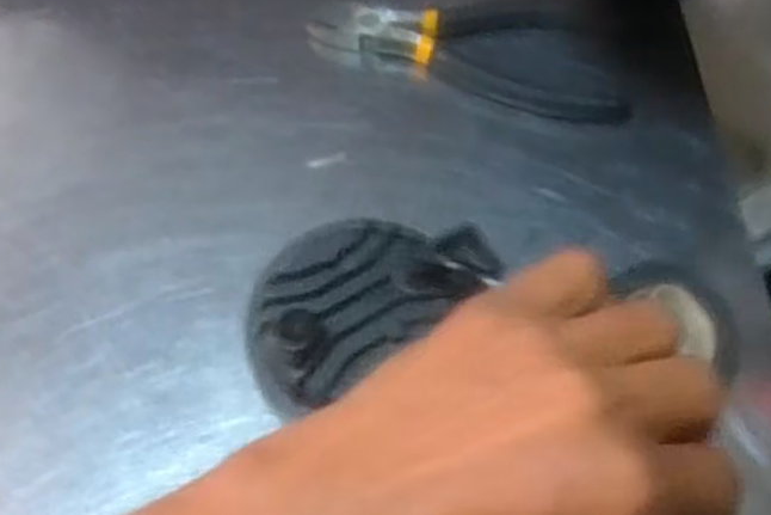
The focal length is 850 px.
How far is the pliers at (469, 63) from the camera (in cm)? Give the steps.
Edge pixels: (309, 21), (631, 105)
Actual size across the view ≈ 15.5 cm
Size in the image = √((631 - 309)² + (105 - 21)²) = 333 px
Depth = focal length · actual size / size in the image = 850 · 15.5 / 333 = 39.6 cm
